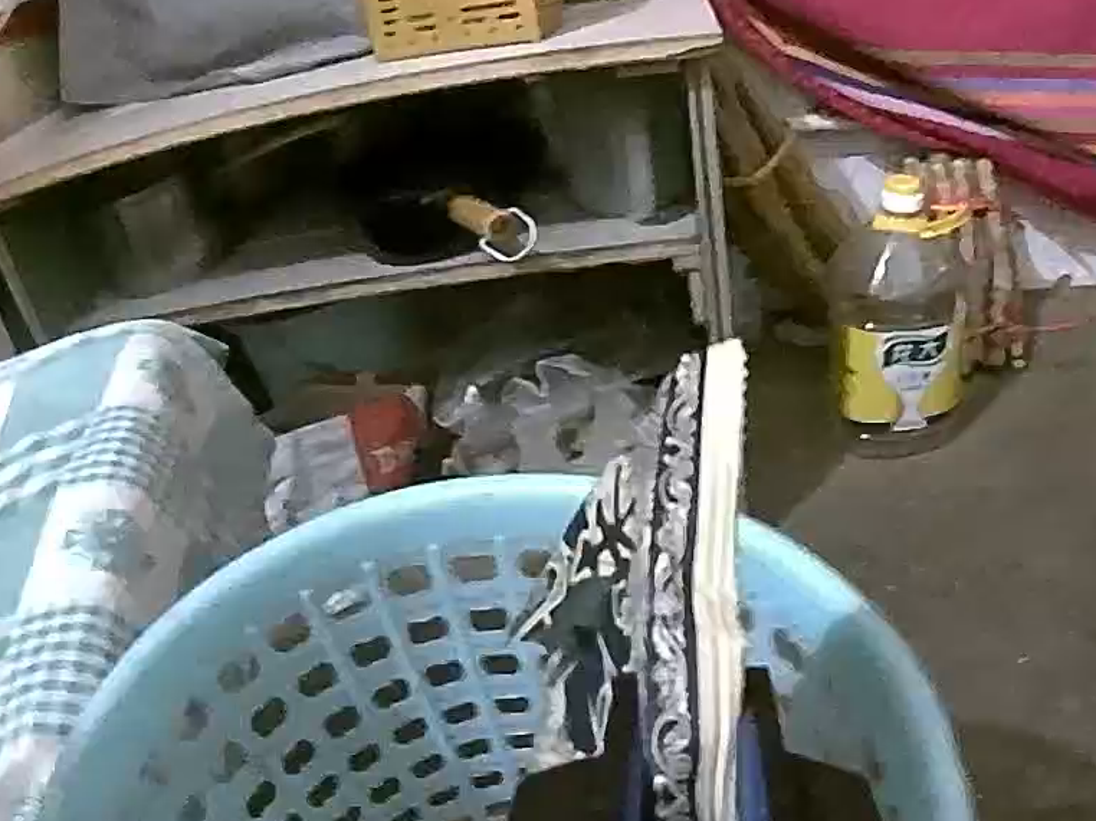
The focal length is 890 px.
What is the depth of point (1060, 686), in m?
0.801
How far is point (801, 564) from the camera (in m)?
0.253
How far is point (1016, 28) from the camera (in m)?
0.955
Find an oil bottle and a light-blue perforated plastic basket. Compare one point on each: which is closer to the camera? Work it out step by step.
Oil bottle: at (896, 373), depth ≈ 99.6 cm
Light-blue perforated plastic basket: at (330, 716), depth ≈ 30.0 cm
Compare the depths: 30.0 < 99.6
Closer to the camera: light-blue perforated plastic basket
